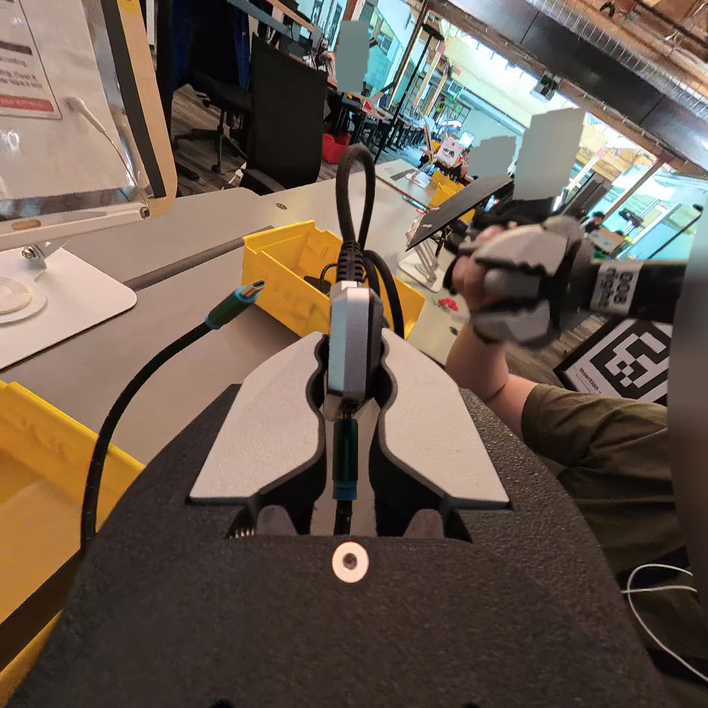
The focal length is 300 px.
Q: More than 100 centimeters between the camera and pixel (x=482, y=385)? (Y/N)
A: N
